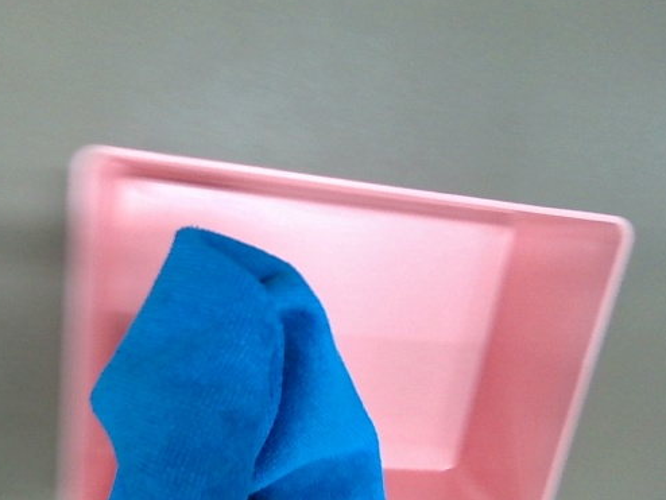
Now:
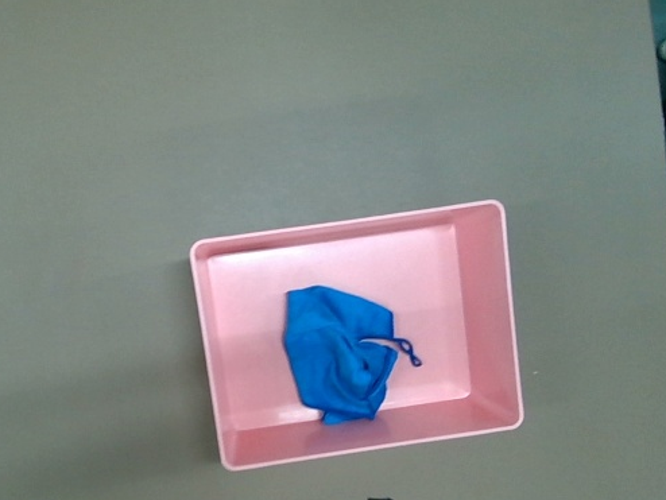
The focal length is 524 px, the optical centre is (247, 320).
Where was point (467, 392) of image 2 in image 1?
[448, 464]
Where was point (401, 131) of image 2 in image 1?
[485, 51]
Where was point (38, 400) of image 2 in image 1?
out of view
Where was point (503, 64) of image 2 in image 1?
out of view
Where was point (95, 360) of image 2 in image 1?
out of view
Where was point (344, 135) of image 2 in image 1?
[397, 28]
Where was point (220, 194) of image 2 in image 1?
[163, 68]
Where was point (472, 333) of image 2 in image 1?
[485, 391]
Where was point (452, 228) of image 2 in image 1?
[507, 230]
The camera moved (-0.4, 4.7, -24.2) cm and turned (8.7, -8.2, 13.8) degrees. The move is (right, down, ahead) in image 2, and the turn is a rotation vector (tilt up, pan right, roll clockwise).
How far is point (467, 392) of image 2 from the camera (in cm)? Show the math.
Match in image 1: (448, 464)
Lens distortion: small
With the camera's turn undone = (448, 464) rotated by (-8.7, 8.2, -13.8) degrees = (596, 498)
Disparity in x = 596 - 467 = 129 px
Pixels from centre = 596 - 247 = 349 px
Depth = (focal length * move right - pixels from centre * move ahead) / disparity = (524 * (-0.4) - 349 * (-24.2)) / 129 = (-209.6 - (-8445.8)) / 129 = 8236.2 / 129 = 63.8 cm
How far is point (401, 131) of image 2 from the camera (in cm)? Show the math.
Match in image 1: (485, 51)
Lens distortion: small
With the camera's turn undone = (485, 51) rotated by (-8.7, 8.2, -13.8) degrees = (496, 74)
Disparity in x = 496 - 401 = 95 px
Pixels from centre = 496 - 247 = 249 px
Depth = (focal length * move right - pixels from centre * move ahead) / disparity = (524 * (-0.4) - 249 * (-24.2)) / 95 = (-209.6 - (-6025.8)) / 95 = 5816.2 / 95 = 61.2 cm
